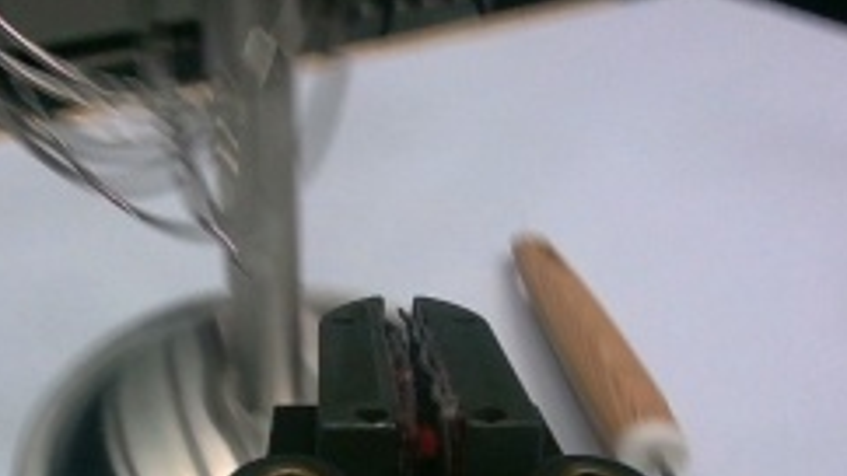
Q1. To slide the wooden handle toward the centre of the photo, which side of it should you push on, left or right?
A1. right

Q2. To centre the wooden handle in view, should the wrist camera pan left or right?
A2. right

